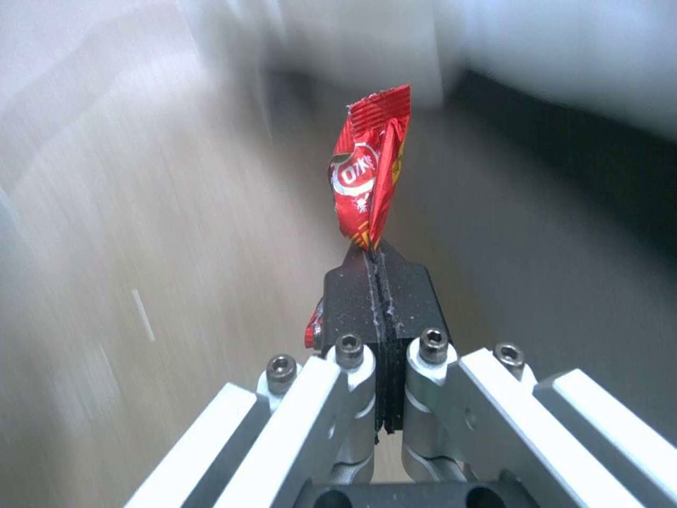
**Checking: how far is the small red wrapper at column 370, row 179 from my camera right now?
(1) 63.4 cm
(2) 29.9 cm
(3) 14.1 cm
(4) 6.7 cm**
3

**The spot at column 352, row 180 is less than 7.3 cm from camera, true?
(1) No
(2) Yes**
1

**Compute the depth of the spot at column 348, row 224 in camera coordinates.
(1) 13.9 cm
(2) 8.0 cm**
1

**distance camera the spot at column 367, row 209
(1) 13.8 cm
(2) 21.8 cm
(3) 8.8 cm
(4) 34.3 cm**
1

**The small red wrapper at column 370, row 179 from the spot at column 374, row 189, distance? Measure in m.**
0.005 m

